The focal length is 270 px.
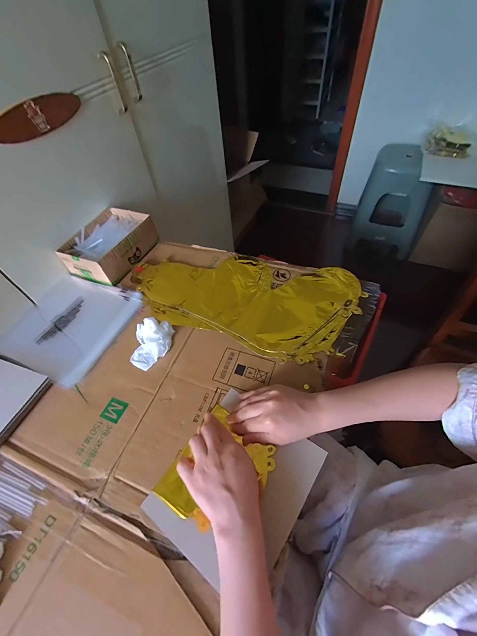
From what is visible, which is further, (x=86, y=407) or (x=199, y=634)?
(x=86, y=407)

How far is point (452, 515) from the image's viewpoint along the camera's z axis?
25.6cm

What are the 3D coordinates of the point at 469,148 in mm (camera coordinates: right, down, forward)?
(1508, -1106, 1742)

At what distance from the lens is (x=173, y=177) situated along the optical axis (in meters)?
1.28

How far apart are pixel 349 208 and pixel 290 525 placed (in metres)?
2.45

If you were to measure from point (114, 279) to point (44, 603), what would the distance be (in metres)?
0.50

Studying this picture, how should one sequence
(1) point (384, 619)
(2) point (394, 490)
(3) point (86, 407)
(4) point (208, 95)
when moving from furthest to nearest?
(4) point (208, 95) > (3) point (86, 407) > (2) point (394, 490) > (1) point (384, 619)

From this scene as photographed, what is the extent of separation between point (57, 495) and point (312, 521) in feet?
1.34

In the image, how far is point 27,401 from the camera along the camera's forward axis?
43.7 centimetres

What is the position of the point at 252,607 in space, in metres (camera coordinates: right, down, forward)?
(0.013, 0.259, 0.239)

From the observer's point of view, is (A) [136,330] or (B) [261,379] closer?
(B) [261,379]

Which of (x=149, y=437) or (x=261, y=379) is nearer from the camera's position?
(x=149, y=437)

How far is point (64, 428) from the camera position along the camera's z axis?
0.41 meters

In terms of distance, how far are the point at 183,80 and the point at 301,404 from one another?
4.035 ft

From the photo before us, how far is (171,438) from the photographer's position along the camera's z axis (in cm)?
38.9

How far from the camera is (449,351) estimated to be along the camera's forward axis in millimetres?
869

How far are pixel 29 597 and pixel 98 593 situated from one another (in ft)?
0.27

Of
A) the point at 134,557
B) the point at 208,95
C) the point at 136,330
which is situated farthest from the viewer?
the point at 208,95

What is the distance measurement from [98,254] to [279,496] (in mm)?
553

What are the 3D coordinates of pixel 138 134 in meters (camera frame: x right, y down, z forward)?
(-0.265, -0.488, 0.711)

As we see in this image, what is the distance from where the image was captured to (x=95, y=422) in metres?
0.41

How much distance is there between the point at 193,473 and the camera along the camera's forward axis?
12.60 inches

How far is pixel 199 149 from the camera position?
1194mm
